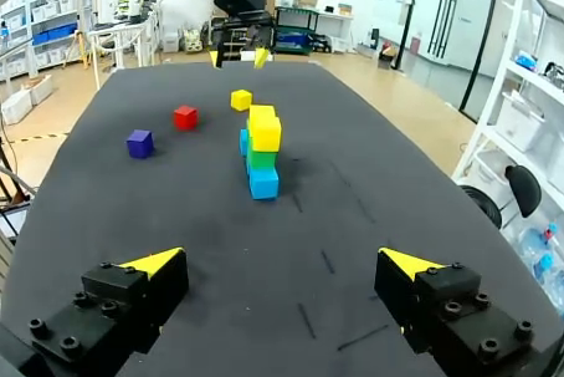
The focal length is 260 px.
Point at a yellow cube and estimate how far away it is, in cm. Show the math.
Pixel: (265, 131)
Endpoints: (265, 117), (265, 151)
Apparent size = 151 - 117 = 34 px
Actual size ≈ 3.8 cm
Depth = focal length · actual size / apparent size = 260 · 3.8 / 34 = 29.1 cm
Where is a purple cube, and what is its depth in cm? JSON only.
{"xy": [141, 141], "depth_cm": 33.6}
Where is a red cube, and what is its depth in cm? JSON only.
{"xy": [185, 116], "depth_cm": 41.4}
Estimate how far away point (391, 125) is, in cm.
54.2
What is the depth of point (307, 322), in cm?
20.1
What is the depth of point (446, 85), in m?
3.26
